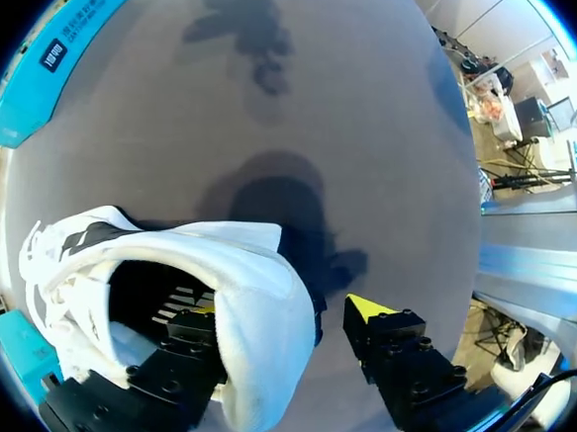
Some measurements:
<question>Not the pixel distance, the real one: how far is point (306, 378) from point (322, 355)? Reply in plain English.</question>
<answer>That's roughly 3.2 cm.</answer>
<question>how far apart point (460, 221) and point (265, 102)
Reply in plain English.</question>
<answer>That's roughly 22.9 cm.</answer>
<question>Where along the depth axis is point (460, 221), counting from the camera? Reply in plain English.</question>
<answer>That's 16.9 cm.</answer>
